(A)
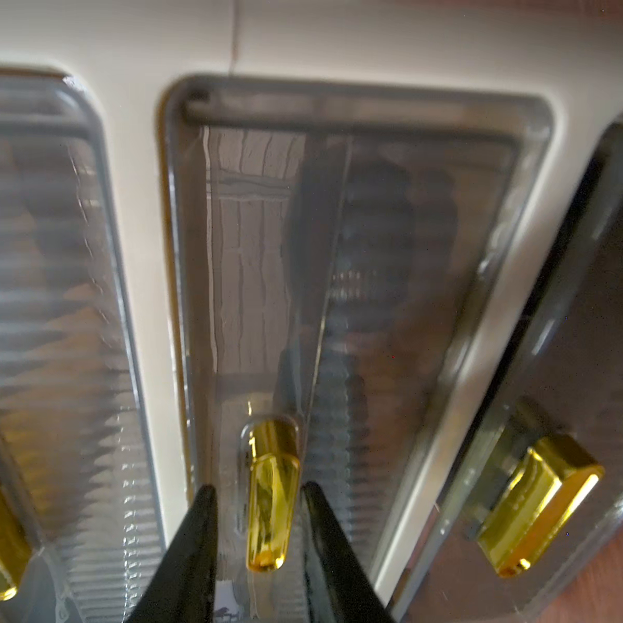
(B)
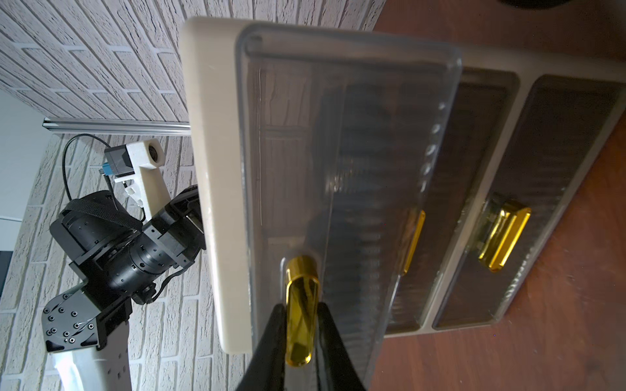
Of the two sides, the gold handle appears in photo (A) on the right.
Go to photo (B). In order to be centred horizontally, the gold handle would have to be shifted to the left.
